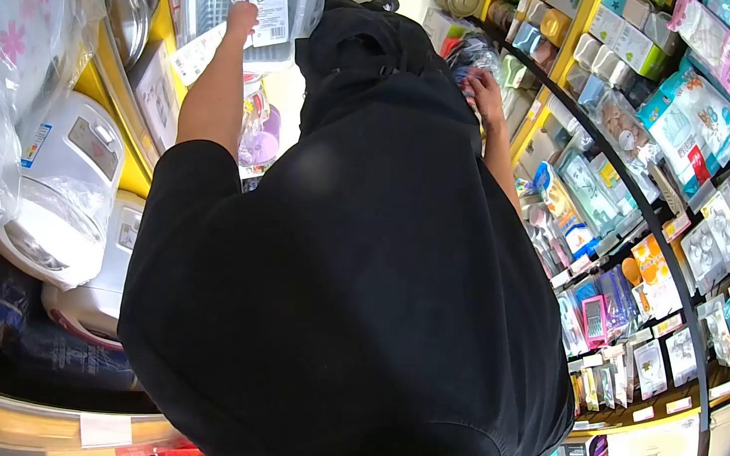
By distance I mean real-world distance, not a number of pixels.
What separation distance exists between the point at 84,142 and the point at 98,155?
26 millimetres

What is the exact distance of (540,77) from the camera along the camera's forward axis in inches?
34.23

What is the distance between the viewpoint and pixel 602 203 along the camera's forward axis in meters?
0.785

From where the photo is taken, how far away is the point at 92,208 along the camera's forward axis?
0.225 meters

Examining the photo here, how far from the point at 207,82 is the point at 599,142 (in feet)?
3.327

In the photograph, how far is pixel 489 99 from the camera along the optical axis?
481 millimetres

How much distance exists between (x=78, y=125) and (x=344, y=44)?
0.450m

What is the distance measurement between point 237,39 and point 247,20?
84 mm

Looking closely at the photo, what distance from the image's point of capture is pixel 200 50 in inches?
20.50

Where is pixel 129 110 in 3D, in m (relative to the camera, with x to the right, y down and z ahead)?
(-0.337, -0.163, 0.317)

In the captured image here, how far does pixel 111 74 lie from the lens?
259 millimetres

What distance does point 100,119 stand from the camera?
9.96 inches

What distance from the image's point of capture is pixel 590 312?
843mm

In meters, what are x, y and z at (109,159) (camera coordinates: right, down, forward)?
(-0.311, -0.078, 0.270)

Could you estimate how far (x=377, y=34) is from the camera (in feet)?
1.494

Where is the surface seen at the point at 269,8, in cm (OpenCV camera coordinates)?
(-20.2, -48.5, 52.1)

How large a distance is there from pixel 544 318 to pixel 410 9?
51.27 inches
